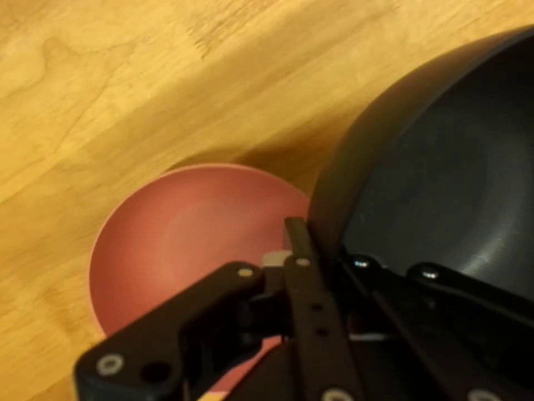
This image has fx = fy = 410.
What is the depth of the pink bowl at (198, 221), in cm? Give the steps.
Actual span ≈ 15.2 cm
Edge pixels: (89, 277), (287, 183)
Span in the image = √((287 − 89)² + (277 − 183)²) = 219 px
Distance = focal length × actual span / span in the image = 410 × 15.2 / 219 = 28.5 cm
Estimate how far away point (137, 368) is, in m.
0.084
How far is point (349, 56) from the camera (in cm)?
29.7
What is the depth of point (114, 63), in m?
0.294
